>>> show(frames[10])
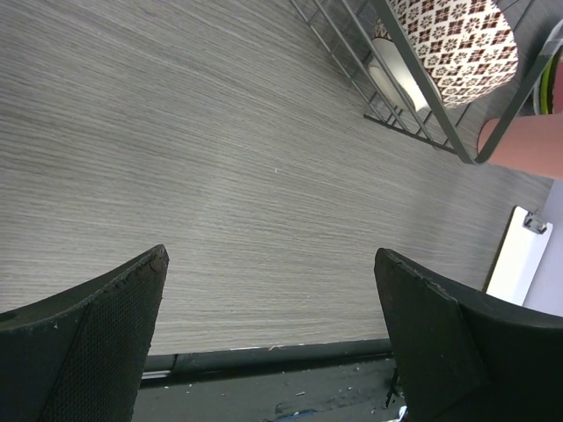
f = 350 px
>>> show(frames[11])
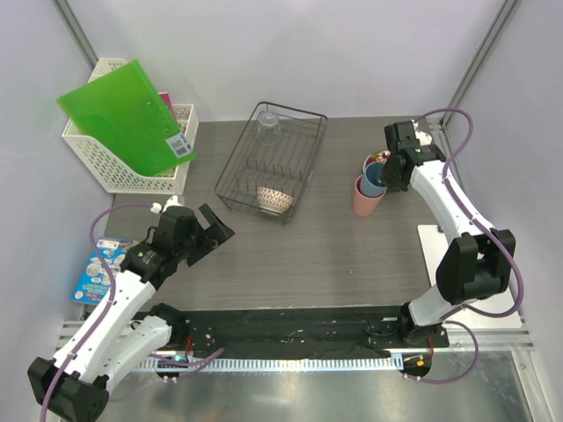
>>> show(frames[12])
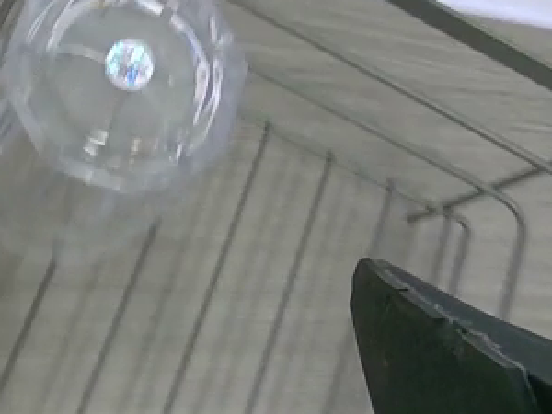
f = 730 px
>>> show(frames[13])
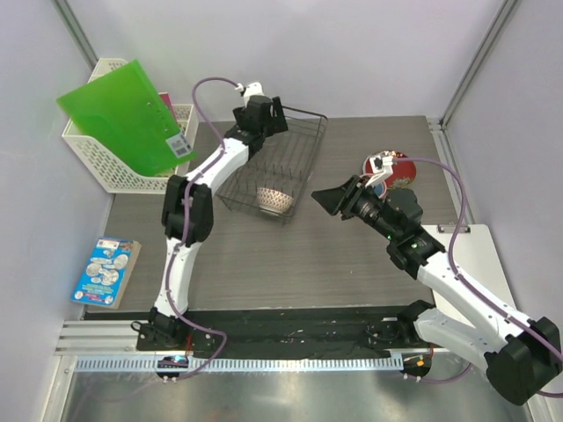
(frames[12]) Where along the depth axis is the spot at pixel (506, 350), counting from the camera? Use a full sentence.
The depth at the spot at pixel (506, 350) is 10.3 cm.

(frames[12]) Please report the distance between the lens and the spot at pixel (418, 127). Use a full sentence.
The distance from the camera to the spot at pixel (418, 127) is 36.3 cm.

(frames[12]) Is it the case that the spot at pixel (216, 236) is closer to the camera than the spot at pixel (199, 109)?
No

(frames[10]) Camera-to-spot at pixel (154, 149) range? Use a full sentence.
From the look of it, the spot at pixel (154, 149) is 24.1 cm from the camera.

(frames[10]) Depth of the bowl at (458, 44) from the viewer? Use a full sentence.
The depth at the bowl at (458, 44) is 22.0 cm.

